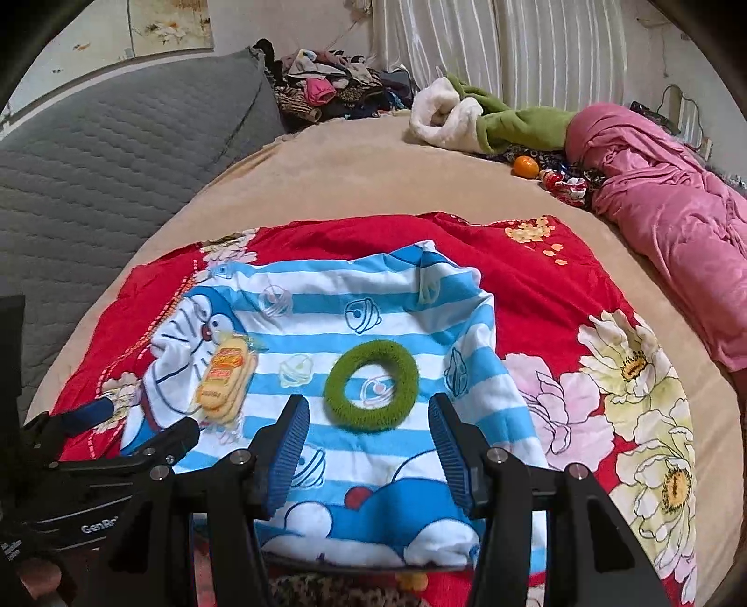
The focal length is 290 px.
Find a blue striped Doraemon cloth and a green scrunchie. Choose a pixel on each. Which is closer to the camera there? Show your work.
Blue striped Doraemon cloth: pixel (369, 500), depth ~ 17.6 cm
Green scrunchie: pixel (387, 353), depth ~ 23.4 cm
Comparison: 17.6 < 23.4
Closer: blue striped Doraemon cloth
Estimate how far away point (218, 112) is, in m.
0.78
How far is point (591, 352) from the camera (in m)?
0.22
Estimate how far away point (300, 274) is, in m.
0.27
